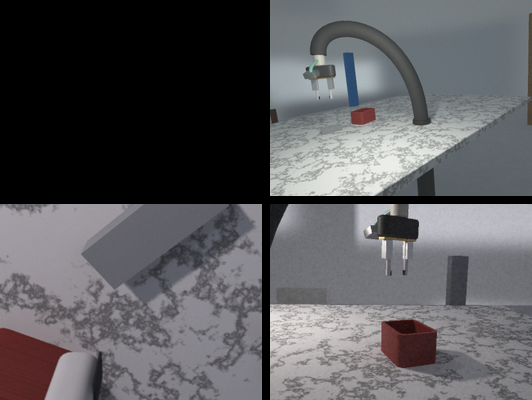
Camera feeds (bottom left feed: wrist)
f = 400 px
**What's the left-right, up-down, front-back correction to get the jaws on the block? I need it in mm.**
Left by 10 millimetres, up by 1 millimetre, forward by 135 millimetres.

